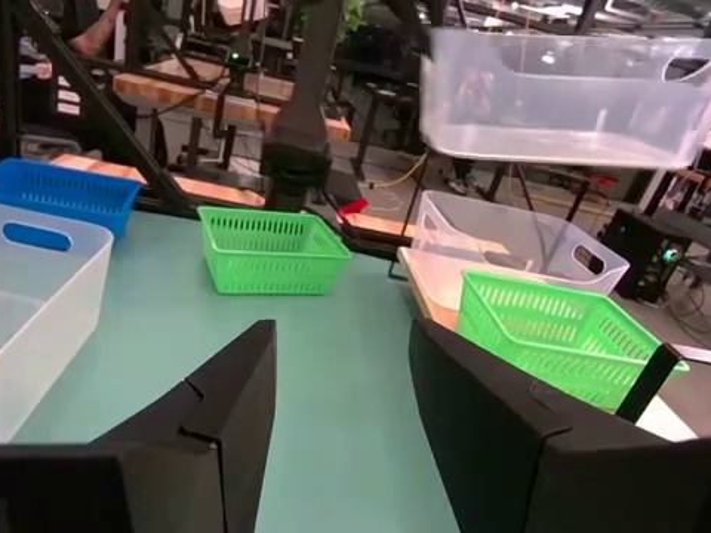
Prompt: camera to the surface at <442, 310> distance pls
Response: 489 mm.

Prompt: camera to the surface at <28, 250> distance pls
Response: 377 mm.

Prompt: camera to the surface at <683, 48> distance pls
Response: 354 mm.

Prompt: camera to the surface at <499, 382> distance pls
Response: 78 mm.

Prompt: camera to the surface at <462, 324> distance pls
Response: 446 mm.

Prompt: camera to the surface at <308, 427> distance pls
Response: 358 mm.

